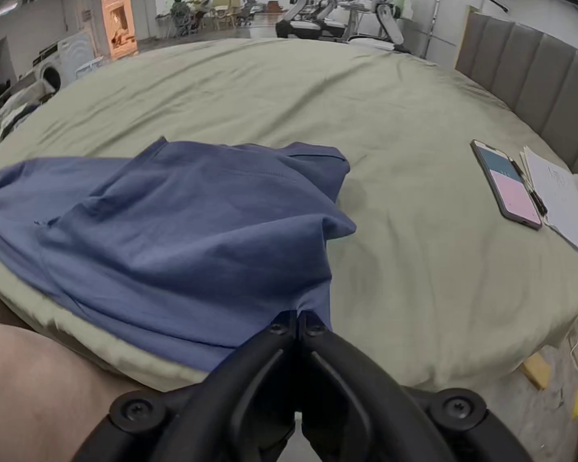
* **range to the surface at (139,187):** 15 centimetres.
* **range to the surface at (355,335):** 12 centimetres.
* **range to the surface at (394,315):** 13 centimetres.
* **range to the surface at (113,204):** 15 centimetres.
